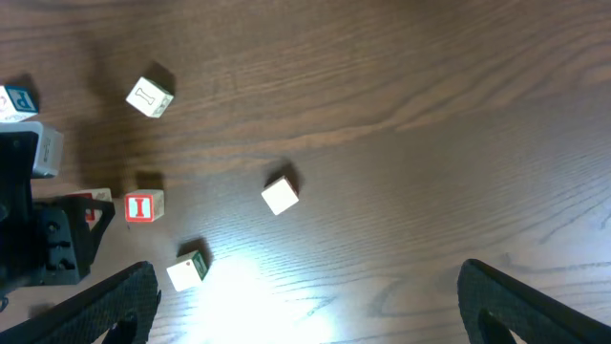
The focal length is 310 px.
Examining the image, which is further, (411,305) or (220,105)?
(411,305)

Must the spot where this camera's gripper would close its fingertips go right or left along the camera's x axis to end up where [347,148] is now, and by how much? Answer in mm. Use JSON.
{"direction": "right", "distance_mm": 52}

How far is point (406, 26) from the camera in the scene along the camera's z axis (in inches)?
13.81

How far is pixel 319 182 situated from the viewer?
367 mm

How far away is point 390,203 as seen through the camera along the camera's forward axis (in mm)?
372

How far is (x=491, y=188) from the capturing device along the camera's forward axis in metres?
0.373

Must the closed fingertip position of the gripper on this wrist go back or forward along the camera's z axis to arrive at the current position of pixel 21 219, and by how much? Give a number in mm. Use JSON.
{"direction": "forward", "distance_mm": 133}

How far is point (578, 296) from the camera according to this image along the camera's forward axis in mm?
391

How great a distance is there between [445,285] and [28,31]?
56.9 cm

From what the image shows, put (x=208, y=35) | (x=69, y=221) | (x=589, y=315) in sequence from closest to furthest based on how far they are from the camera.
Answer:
(x=69, y=221) → (x=208, y=35) → (x=589, y=315)

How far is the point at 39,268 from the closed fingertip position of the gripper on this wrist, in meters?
0.245

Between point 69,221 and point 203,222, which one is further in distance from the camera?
point 203,222

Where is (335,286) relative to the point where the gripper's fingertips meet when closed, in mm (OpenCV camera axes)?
(41, 108, 287)

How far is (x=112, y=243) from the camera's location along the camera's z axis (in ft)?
1.210

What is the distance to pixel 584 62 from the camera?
360mm

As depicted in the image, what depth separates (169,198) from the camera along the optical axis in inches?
14.34

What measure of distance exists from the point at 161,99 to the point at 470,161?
35.7cm

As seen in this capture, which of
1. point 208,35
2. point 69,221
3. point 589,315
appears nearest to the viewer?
point 69,221

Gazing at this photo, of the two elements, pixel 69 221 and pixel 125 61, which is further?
pixel 125 61

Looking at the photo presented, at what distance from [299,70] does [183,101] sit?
0.137 metres

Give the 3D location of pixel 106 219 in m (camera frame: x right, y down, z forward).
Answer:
(-0.200, 0.050, 0.313)

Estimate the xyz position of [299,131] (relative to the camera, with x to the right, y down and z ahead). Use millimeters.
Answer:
(-4, -45, 360)

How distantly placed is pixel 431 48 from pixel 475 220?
21.2 centimetres

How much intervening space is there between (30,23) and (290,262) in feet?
1.307

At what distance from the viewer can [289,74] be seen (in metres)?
0.353

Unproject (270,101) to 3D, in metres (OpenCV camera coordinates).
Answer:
(-0.037, -0.079, 0.356)

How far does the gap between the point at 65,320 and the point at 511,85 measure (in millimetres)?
438
